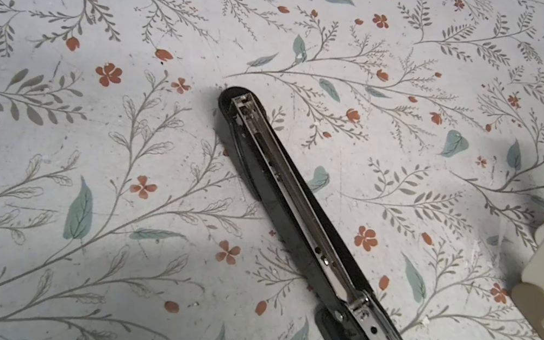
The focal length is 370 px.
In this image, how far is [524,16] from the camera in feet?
1.345

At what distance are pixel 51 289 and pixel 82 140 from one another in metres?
0.084

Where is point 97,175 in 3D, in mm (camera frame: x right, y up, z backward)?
(-102, -4, -218)

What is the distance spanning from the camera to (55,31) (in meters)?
0.256

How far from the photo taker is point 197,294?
201 millimetres

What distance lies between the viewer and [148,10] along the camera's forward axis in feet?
0.932

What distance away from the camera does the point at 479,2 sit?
39.9 centimetres

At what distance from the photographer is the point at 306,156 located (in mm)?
261

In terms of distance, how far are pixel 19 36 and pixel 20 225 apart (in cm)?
12.1

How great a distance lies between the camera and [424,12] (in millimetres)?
367

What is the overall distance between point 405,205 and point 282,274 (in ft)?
0.350

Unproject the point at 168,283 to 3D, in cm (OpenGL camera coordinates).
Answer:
(-5.7, -6.0, -20.0)

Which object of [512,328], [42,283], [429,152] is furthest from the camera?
[429,152]

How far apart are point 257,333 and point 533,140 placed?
0.971 ft

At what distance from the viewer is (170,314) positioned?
0.633 ft

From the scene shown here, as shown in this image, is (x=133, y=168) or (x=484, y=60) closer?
(x=133, y=168)

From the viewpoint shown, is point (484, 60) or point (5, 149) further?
point (484, 60)

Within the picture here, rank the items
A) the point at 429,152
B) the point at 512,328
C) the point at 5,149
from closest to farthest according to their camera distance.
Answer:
the point at 5,149 → the point at 512,328 → the point at 429,152

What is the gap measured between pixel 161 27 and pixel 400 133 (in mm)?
195

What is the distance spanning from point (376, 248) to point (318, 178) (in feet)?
0.194

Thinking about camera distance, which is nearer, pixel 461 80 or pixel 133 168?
pixel 133 168

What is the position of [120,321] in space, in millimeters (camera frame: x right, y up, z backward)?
(-79, -74, -186)

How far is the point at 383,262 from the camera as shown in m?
0.237
